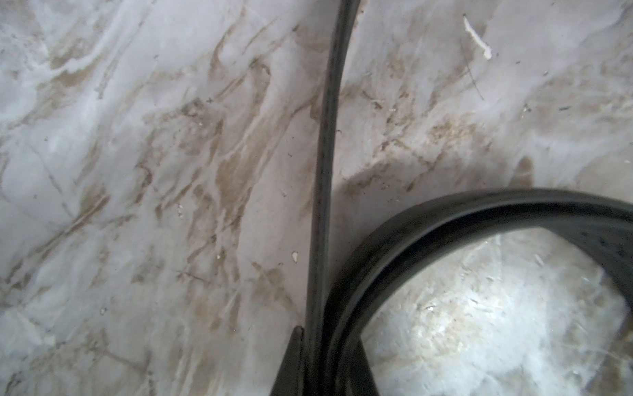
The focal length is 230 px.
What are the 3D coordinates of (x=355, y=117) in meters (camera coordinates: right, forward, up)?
(0.016, 0.097, 0.031)

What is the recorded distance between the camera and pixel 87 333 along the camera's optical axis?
0.110 m

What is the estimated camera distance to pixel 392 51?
0.317ft

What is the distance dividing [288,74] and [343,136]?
0.116 ft

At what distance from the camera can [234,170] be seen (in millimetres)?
103

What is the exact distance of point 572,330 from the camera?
0.275 feet

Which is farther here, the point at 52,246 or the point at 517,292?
the point at 52,246

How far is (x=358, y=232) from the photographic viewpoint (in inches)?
3.73

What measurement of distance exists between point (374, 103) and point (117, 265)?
5.44 inches

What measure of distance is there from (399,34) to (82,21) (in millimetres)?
153

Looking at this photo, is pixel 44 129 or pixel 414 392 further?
pixel 44 129

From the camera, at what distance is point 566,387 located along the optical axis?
3.27 inches

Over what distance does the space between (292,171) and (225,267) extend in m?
0.050

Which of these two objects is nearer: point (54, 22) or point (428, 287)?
point (428, 287)

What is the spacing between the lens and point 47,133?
118 mm

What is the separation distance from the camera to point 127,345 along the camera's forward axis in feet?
0.349

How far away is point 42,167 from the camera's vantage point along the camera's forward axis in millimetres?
117

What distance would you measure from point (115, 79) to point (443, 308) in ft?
0.581

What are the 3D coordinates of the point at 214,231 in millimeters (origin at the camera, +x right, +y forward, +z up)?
(-46, 103, -14)

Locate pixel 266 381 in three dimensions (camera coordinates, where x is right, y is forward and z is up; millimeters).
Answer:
(-22, 96, -74)

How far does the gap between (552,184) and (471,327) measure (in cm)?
5.8
